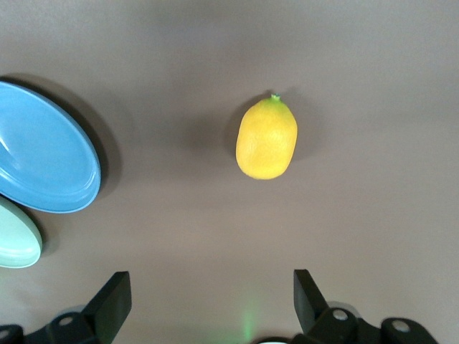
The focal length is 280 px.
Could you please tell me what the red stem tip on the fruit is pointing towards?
The tip is actually green, not red
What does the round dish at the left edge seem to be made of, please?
It looks like plastic
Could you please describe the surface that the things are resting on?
A plain, smooth greyish surface
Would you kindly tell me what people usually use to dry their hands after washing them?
A towel
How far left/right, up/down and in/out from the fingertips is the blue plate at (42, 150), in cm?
The blue plate at (42, 150) is 24.3 cm to the left, 6.5 cm up and 22.0 cm forward.
